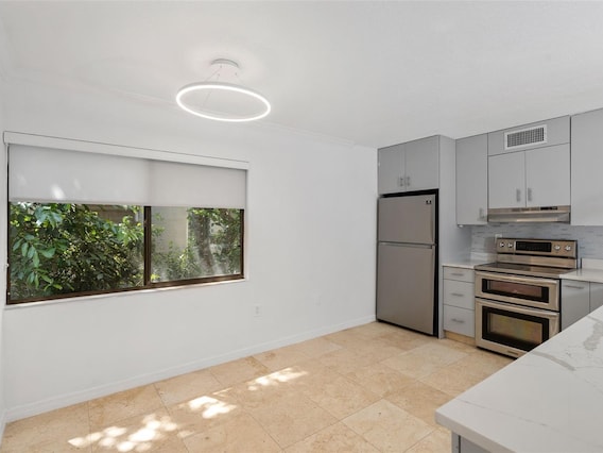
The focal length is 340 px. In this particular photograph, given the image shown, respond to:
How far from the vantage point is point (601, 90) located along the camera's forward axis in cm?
249

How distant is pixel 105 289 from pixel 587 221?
4166 mm

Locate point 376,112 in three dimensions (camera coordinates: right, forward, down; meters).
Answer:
(0.68, 3.06, -1.03)

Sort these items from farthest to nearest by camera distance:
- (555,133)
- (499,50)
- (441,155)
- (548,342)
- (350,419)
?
(441,155) > (555,133) > (350,419) > (499,50) > (548,342)

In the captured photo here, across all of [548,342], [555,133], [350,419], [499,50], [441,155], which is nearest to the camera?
[548,342]

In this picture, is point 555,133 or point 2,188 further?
point 555,133

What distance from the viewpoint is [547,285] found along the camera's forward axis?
2956 millimetres

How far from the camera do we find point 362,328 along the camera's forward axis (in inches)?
167

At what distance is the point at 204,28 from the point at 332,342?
3.15 metres

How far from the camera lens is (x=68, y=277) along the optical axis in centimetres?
266

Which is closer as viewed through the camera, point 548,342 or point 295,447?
point 548,342

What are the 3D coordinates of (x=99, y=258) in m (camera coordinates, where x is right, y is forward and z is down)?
(-1.62, 2.79, 0.26)

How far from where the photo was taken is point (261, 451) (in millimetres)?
2023

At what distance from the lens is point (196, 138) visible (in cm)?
310

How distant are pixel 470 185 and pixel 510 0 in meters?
2.55

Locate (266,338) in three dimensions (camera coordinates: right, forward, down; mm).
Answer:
(-355, 3558, 1166)

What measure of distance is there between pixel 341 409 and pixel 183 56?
8.45 feet

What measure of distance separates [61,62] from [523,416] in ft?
9.48

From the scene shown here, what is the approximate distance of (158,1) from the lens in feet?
5.28

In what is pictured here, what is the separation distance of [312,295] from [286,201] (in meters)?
1.13

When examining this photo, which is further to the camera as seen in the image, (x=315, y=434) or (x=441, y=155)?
(x=441, y=155)

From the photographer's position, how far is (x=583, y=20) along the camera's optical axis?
5.44ft

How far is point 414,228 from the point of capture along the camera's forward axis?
157 inches
